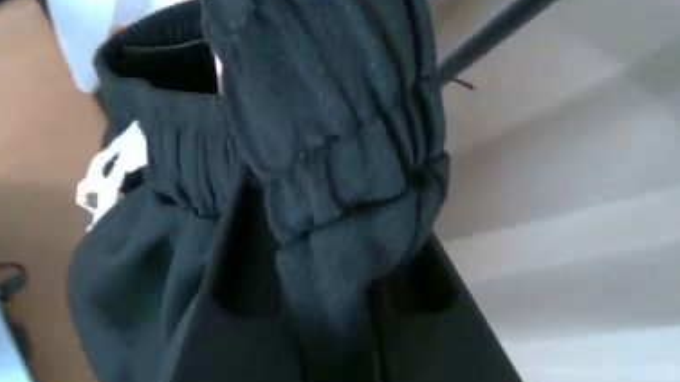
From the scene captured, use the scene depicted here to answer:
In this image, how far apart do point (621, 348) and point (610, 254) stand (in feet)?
0.542

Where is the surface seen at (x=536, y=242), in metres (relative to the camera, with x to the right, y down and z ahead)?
(0.287, 0.075, 0.916)

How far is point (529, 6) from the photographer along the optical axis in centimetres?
40.1

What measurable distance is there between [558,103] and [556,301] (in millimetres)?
329

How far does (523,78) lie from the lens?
80.0 cm

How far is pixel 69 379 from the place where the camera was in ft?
3.485

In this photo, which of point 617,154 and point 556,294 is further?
point 556,294

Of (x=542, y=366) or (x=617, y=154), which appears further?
(x=542, y=366)

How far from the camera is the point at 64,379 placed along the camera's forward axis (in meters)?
1.058

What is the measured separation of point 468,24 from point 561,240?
33.4cm

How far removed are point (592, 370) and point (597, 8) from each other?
57.1 cm

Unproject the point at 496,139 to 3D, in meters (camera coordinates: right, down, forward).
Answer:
(0.229, -0.079, 0.902)

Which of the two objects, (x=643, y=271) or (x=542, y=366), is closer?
(x=643, y=271)

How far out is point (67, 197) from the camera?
3.750ft

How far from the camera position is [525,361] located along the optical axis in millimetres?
1077

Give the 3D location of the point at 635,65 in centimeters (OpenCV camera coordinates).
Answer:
(31.7, -13.7, 66.5)

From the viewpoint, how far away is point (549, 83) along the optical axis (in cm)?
77.9

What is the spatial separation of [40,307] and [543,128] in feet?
3.087

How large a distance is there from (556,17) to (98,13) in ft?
1.888

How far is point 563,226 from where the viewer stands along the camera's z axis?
2.796ft

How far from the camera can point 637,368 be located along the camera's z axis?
0.881m
